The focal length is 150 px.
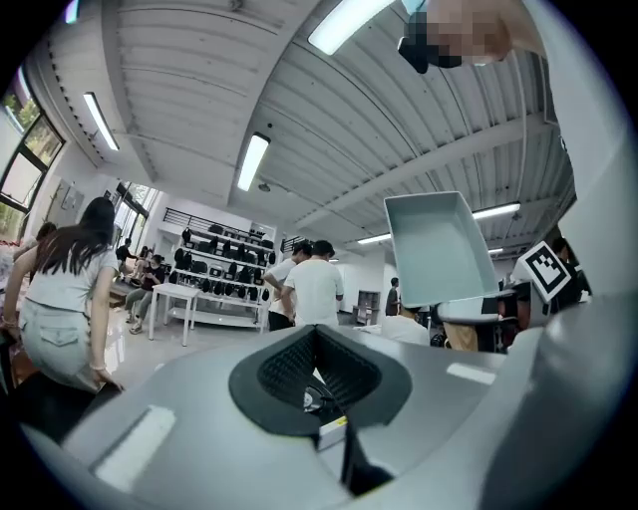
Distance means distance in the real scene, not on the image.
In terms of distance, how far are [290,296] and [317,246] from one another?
55.6 centimetres

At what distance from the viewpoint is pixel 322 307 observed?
4.038ft

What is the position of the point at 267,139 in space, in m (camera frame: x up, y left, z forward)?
(1.214, 0.533, 1.356)

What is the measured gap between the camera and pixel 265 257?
346.3cm

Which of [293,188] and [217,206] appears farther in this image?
[217,206]

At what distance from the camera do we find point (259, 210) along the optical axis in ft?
12.49

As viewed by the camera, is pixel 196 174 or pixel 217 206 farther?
pixel 217 206

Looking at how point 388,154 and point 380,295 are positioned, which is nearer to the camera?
point 388,154

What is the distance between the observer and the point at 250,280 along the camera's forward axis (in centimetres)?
318.7

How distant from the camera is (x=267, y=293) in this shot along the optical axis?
3314 mm

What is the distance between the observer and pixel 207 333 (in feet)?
7.61

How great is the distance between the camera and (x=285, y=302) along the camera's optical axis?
1431mm

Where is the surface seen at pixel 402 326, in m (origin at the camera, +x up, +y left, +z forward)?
(-0.658, -0.754, 1.153)

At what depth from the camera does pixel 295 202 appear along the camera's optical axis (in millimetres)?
3271

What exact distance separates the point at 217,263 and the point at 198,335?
1.56 meters

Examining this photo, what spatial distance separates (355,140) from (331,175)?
0.75m

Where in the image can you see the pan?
(439, 250)

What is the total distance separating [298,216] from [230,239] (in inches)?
71.08
